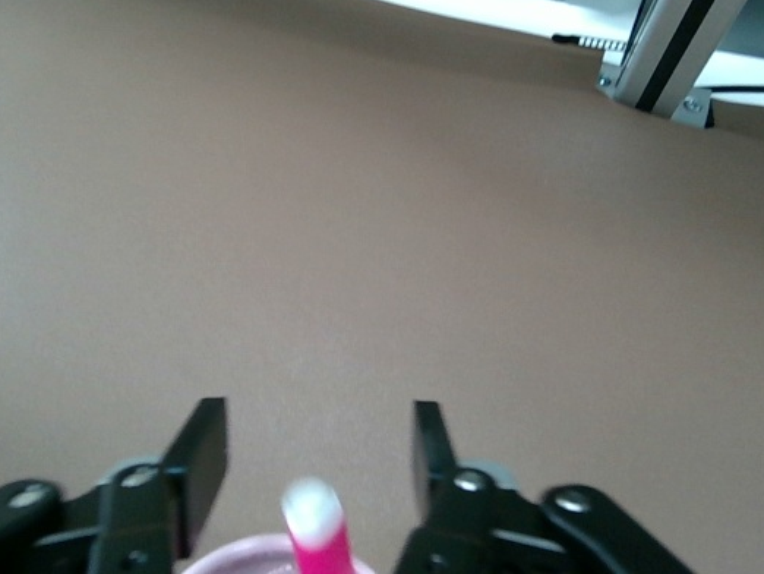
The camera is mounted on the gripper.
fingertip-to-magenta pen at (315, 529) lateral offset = 0.3 cm left.
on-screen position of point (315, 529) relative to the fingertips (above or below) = Below.
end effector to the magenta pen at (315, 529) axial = 0.8 cm.
